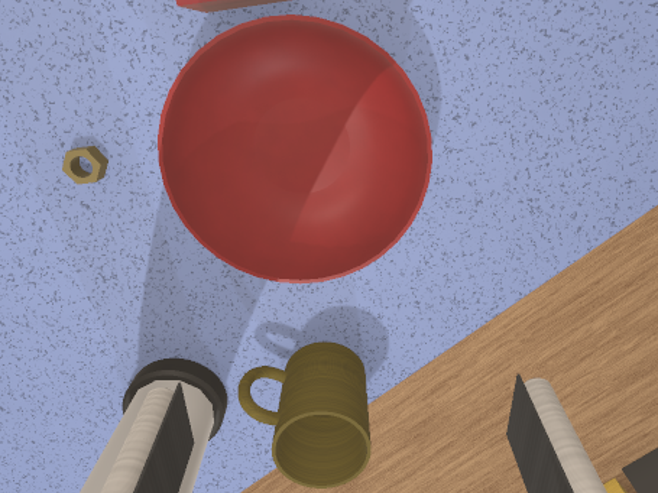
Tell me how far it is between the nut at (75,168) and the bowl at (294,149). Reply in plain English.
It's about 0.167m.
How far away does the mug at (315,438) sit from the point where this was shot? Reply in plain English.
About 0.429m.
How far off is the bowl at (294,149) from whoever took this picture? Reply in plain English.
The depth is 0.363m.
How much distance separates the camera from the nut at (75,168)? Reply in plain English.
It's 0.370m away.
